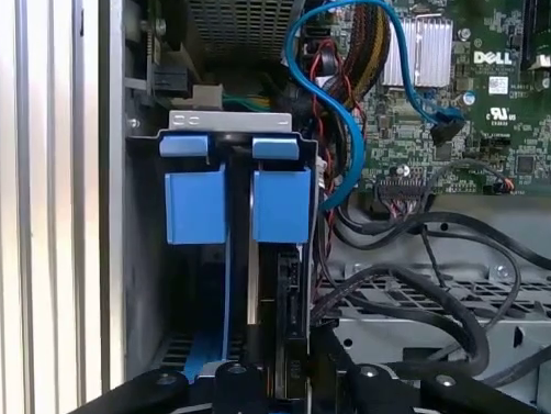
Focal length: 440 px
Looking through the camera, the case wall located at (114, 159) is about 143 mm away.
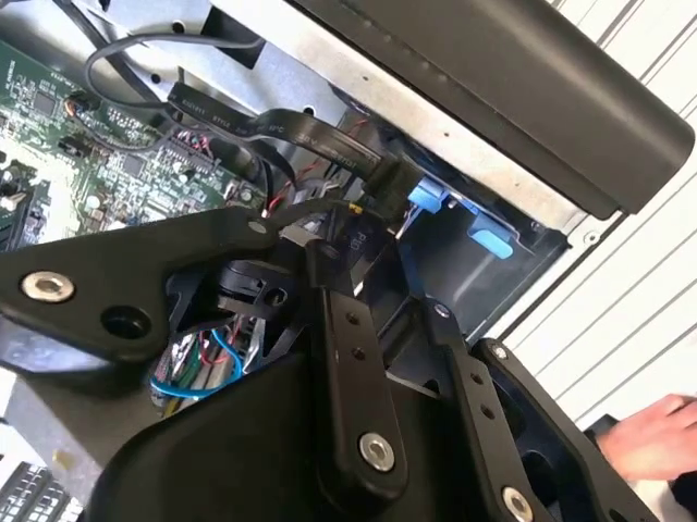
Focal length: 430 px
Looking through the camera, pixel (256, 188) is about 289 mm away.
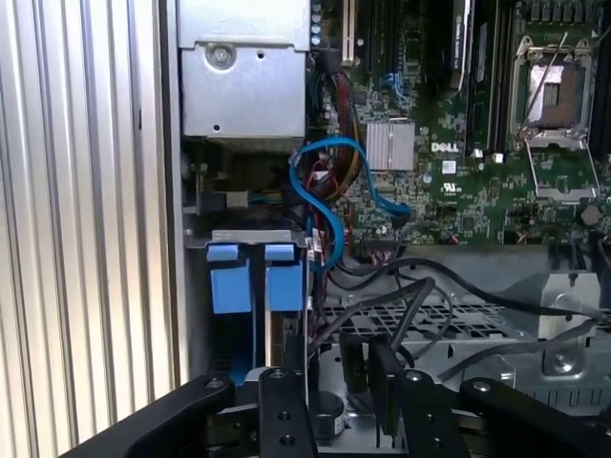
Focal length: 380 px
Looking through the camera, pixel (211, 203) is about 225 mm away.
